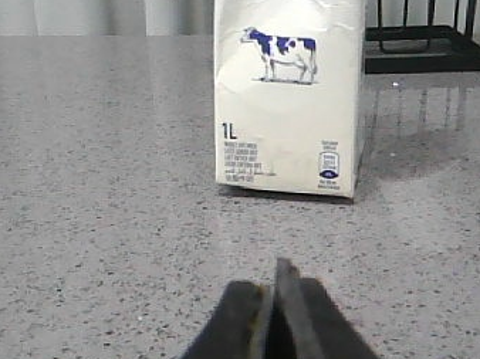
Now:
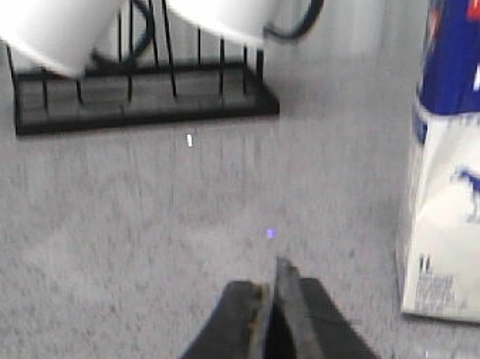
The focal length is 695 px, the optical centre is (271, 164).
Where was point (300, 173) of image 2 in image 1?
out of view
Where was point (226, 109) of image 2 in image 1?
[432, 60]
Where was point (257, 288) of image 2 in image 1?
on the gripper
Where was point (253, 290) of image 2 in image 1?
on the gripper
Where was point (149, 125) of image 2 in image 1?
hidden
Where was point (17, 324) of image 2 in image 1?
[238, 202]
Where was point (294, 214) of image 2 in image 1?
out of view
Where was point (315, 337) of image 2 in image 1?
on the gripper
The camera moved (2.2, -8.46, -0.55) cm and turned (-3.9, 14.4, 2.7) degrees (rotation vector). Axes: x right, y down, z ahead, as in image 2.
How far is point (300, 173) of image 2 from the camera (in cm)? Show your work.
Same point in image 1: out of view, so can't triangulate
Depth ≈ 53.1 cm
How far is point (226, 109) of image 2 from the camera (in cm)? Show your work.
Same point in image 1: (432, 60)
Lens distortion: small
With the camera's turn undone = (432, 60) rotated by (3.9, -14.4, -2.7) degrees = (249, 11)
Shift in y = 11 − 109 = -98 px
Pixels from centre = 11 − 164 = -153 px
Depth = (focal length × move down − pixels from centre × move ahead) ÷ shift = (695 × (-8.46) − (-153) × (-0.55)) ÷ (-98) = (-5879.7 − 84.15) ÷ (-98) = -5963.85 ÷ (-98) = 60.9 cm
